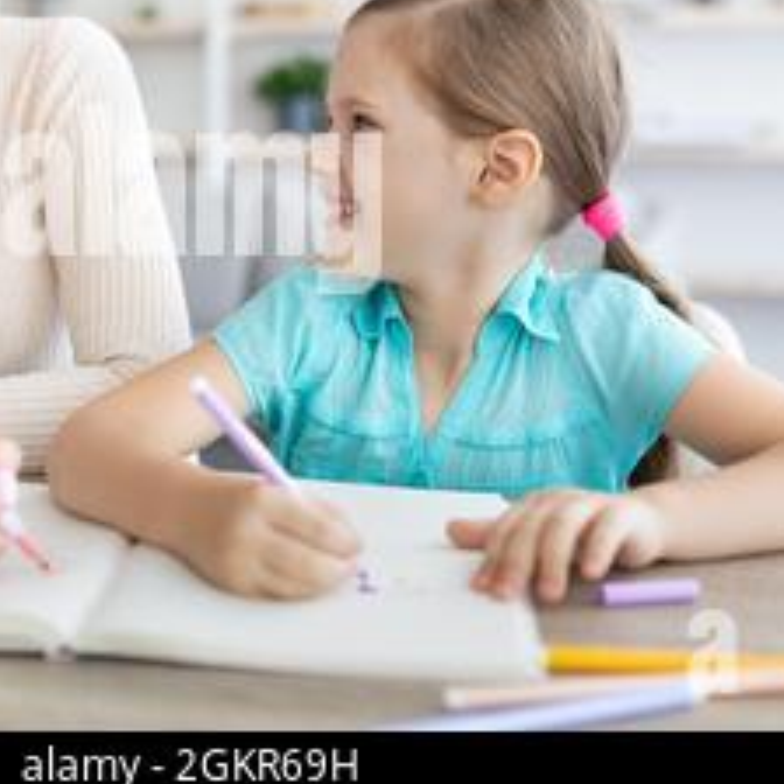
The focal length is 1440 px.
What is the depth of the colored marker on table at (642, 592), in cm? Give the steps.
Edges: (596, 594), (701, 589)
Real size ≈ 5.3 cm
Size in pixels = √((701 − 596)² + (594 − 589)²) = 105 px
Distance = focal length × real size ÷ size in pixels = 1440 × 5.3 ÷ 105 = 72.7 cm
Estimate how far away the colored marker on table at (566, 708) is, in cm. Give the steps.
Edges: (392, 730), (700, 683)
Real size ≈ 12.7 cm
Size in pixels = √((700 − 392)² + (730 − 683)²) = 312 px
Distance = focal length × real size ÷ size in pixels = 1440 × 12.7 ÷ 312 = 58.6 cm
